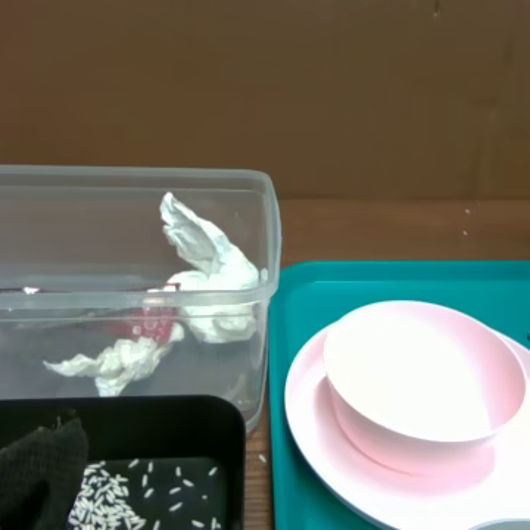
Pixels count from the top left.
Q: distance gripper fingertips→the smaller pink dish located at (427, 384), in inches? Digits only.
A: 9.2
